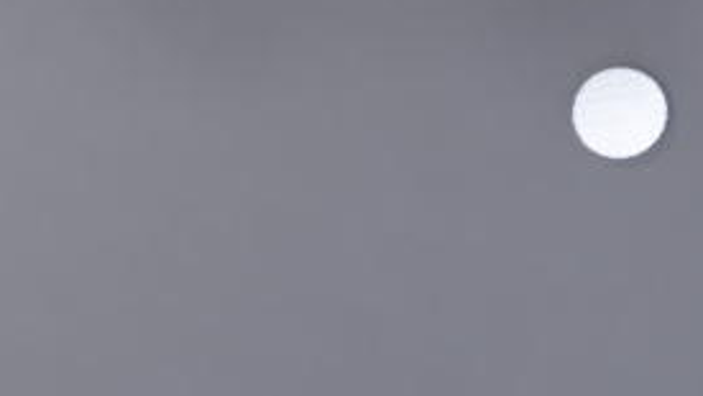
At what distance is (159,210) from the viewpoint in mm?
202

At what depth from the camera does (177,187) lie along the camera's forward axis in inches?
7.81

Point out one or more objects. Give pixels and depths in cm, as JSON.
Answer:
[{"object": "coin", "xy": [619, 111], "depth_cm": 16.5}]

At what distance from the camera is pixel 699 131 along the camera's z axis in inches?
6.49

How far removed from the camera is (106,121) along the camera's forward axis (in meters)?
0.20

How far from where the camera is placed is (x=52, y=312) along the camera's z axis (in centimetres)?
21.9

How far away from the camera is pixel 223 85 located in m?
0.19

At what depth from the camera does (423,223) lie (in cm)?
18.8

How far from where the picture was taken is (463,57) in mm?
171
